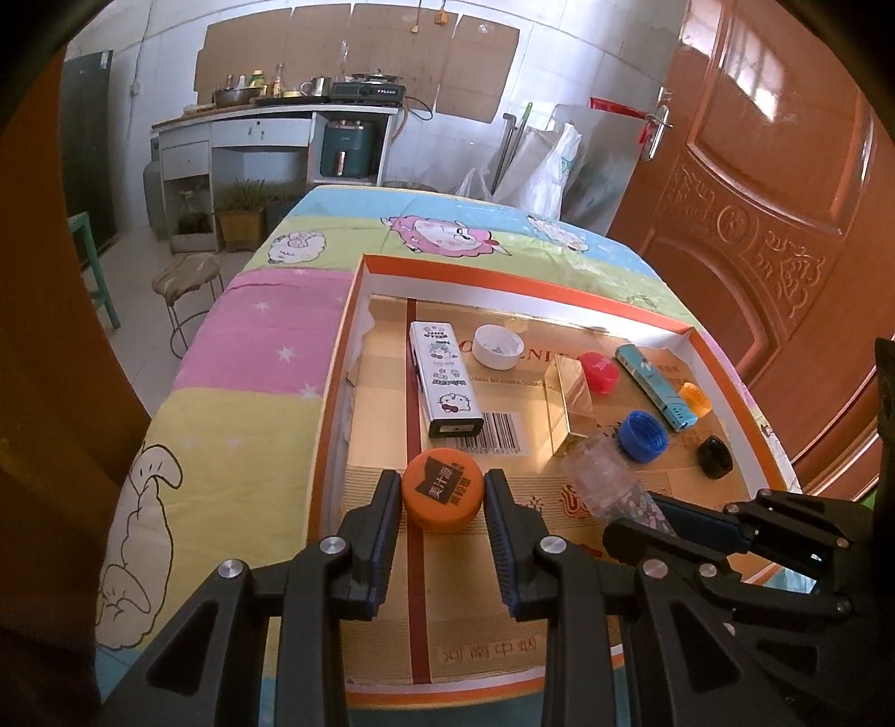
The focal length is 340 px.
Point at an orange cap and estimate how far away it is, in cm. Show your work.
Position in the image: (442, 485)
Edges: (442, 448), (442, 533)
Span in pixels = 533 - 448 = 85 px
Real span ≈ 3.1 cm
Distance from the camera = focal length × real span / span in pixels = 340 × 3.1 / 85 = 12.4 cm
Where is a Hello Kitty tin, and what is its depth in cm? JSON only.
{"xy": [446, 387], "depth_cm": 16.4}
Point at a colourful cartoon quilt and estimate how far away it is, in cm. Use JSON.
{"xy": [216, 485], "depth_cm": 11.8}
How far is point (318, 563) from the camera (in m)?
0.071
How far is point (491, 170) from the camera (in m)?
1.624
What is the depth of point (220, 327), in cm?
17.9
